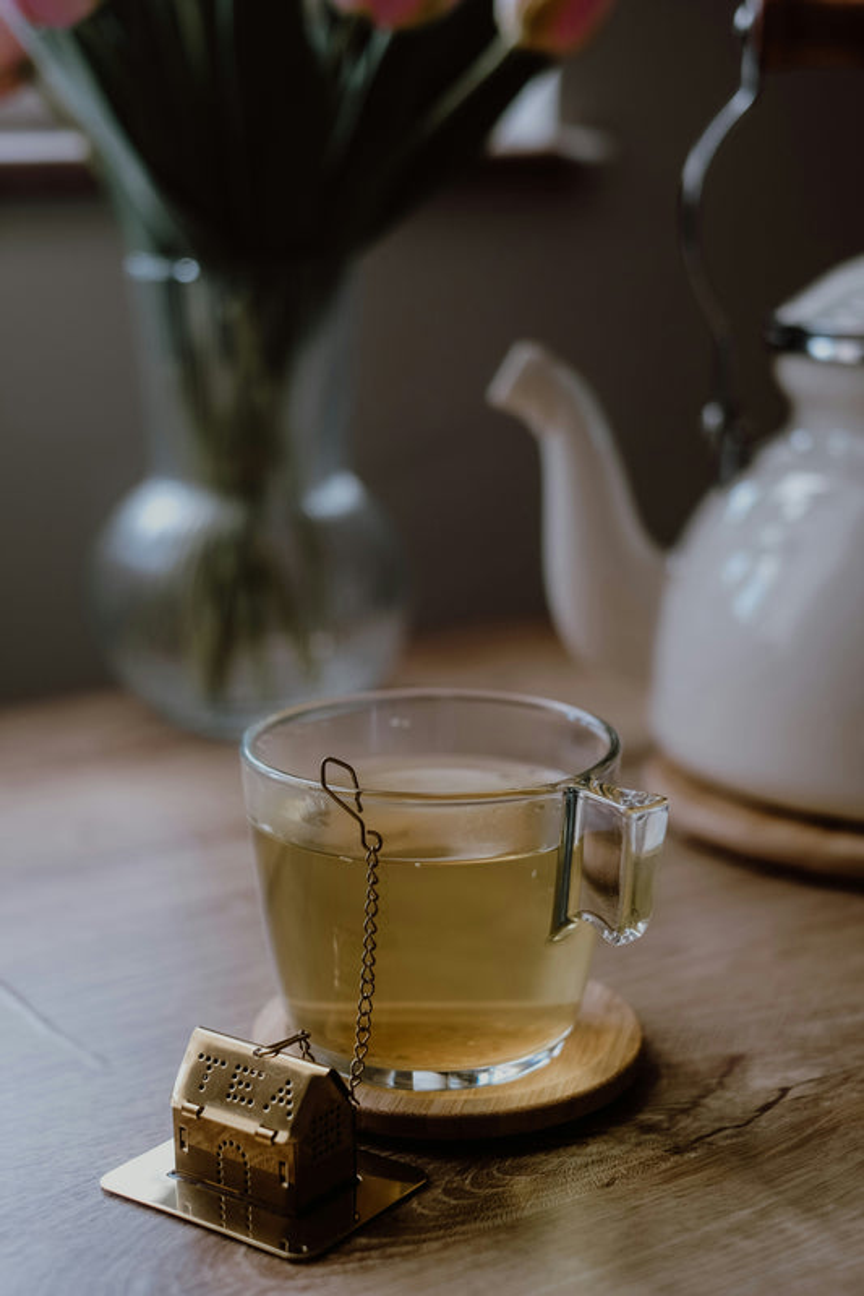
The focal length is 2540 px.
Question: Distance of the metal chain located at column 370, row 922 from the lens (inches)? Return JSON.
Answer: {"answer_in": 24.3}

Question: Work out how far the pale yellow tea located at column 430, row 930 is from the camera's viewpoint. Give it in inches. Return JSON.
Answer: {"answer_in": 24.4}

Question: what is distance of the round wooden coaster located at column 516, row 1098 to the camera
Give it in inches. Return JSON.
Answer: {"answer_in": 24.6}

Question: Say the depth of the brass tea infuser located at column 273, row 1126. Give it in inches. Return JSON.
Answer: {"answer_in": 22.9}

